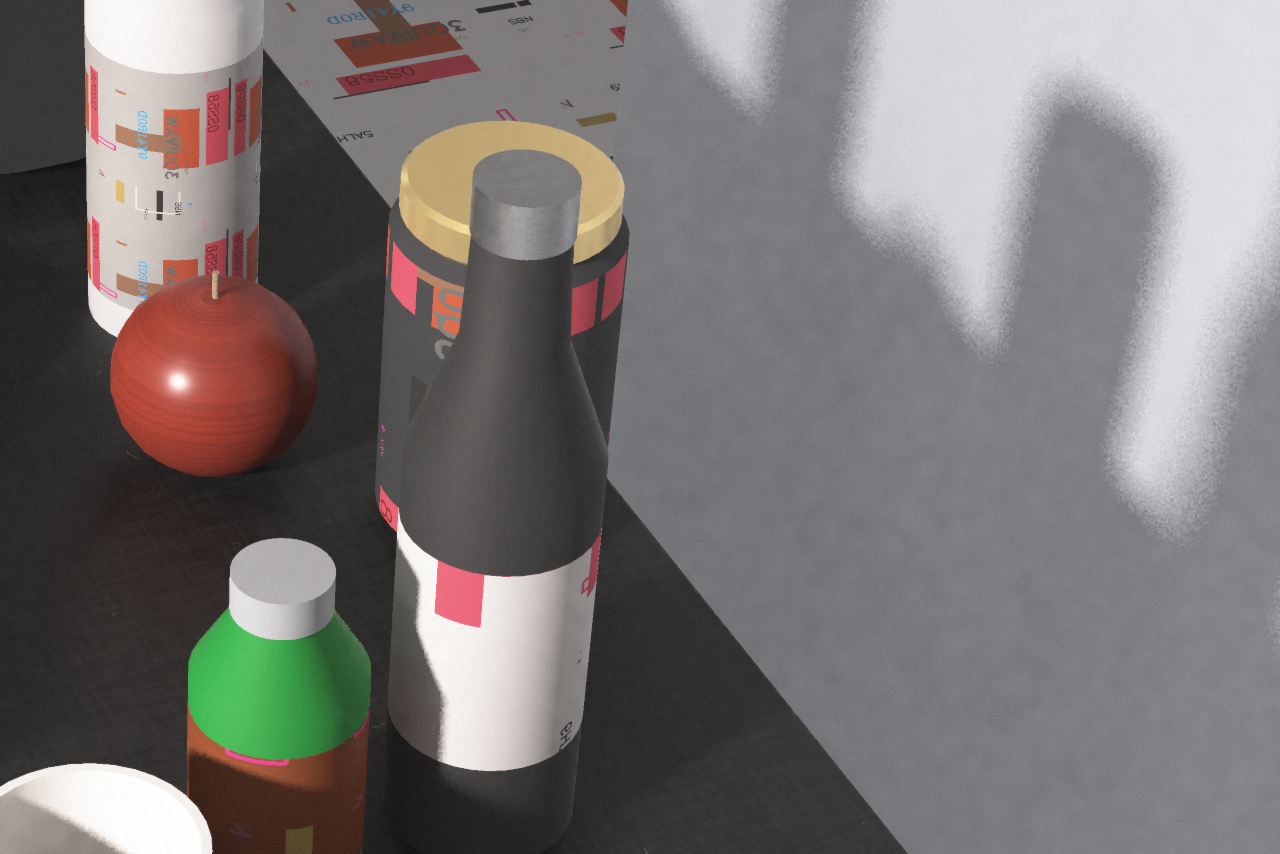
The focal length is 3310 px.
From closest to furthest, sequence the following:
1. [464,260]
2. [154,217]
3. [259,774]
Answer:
[259,774] → [464,260] → [154,217]

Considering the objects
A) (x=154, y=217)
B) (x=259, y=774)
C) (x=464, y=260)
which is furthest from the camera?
(x=154, y=217)

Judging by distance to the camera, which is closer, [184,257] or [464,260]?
[464,260]

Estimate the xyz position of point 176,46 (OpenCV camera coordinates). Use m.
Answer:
(-0.161, -0.132, 1.148)

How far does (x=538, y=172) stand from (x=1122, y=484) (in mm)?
606

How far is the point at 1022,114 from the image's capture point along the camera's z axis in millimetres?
1465

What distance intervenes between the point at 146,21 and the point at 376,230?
0.599ft

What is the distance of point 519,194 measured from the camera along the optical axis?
899mm

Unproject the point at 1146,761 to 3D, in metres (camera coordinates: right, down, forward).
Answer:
(0.228, 0.150, 1.487)

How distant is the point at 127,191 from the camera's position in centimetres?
118.6

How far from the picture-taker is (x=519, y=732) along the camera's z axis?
3.240ft

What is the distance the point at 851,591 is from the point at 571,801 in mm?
686

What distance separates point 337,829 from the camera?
3.191 ft

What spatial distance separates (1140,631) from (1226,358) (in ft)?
0.519

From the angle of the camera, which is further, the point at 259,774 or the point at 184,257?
the point at 184,257

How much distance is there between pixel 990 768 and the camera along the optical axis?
63.57 inches

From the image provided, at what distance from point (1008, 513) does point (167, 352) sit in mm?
544

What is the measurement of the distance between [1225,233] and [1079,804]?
1.066 ft

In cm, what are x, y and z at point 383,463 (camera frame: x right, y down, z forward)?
(-8.8, 1.3, 113.4)

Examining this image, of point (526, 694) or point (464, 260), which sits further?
point (464, 260)

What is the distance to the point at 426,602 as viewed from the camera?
0.965 metres

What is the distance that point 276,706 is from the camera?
938 millimetres

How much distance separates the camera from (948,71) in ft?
4.963
